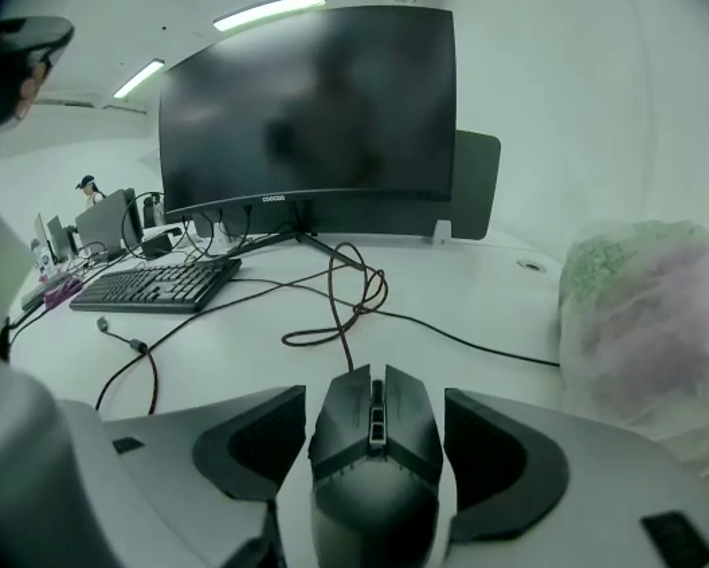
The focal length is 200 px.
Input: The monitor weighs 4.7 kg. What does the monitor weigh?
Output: 4.7 kg
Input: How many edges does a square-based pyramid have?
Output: A square-based pyramid has eight edges.
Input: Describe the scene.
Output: A wide-angle view shows a white desk with a curved monitor, a black keyboard and tangled cables. A dark mouse sits between two gripper jaws in the foreground, and a translucent plastic bag is on the right. More items are spread along the desk on the left, under ceiling lights.
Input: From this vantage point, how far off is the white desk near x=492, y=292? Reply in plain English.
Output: I'd estimate 0.264 meters.
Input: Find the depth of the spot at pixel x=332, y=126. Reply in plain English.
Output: It's about 0.292 meters away.
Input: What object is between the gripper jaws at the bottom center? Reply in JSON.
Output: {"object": "computer mouse"}
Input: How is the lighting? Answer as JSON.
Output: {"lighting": "bright indoor light", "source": "ceiling tube lights", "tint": "slightly green"}
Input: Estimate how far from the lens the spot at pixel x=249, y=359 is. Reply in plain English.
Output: About 0.171 meters.
